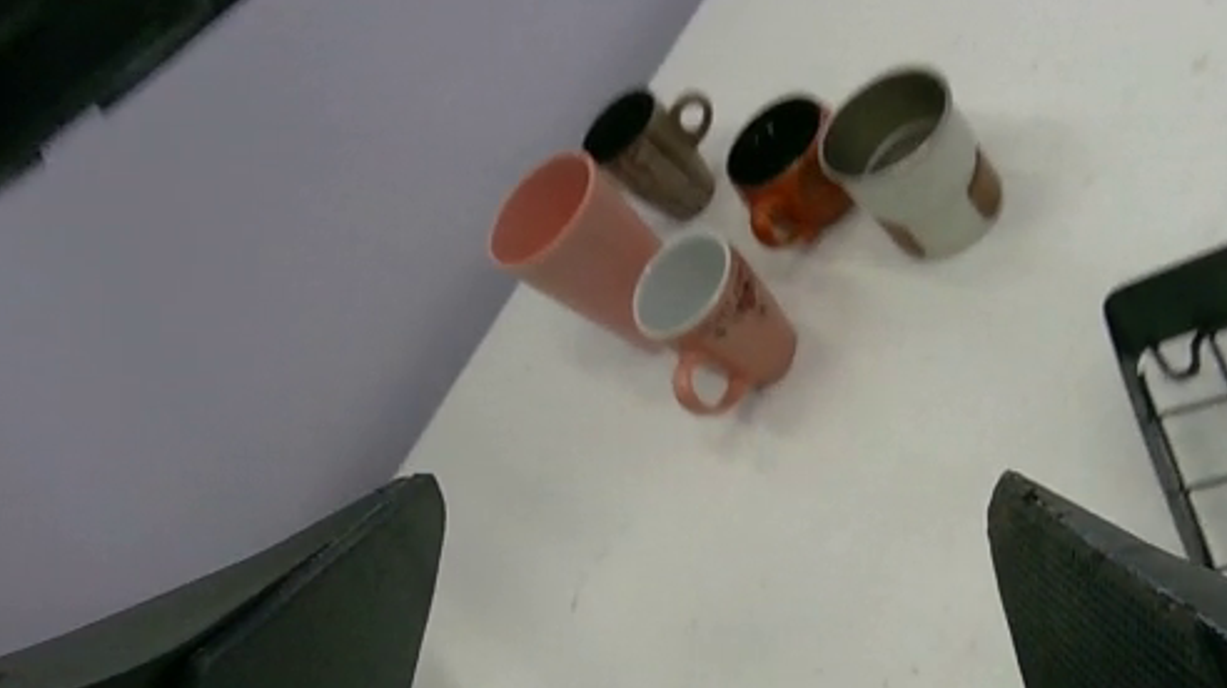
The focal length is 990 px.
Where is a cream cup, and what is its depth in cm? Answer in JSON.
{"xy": [911, 160], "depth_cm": 48.9}
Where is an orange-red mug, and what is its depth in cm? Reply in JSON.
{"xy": [786, 173], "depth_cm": 58.0}
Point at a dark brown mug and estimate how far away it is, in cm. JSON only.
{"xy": [649, 150], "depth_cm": 65.6}
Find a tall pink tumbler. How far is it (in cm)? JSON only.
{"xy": [569, 243], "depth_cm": 56.9}
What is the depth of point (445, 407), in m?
0.796
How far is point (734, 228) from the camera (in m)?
0.685
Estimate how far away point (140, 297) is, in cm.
68.1
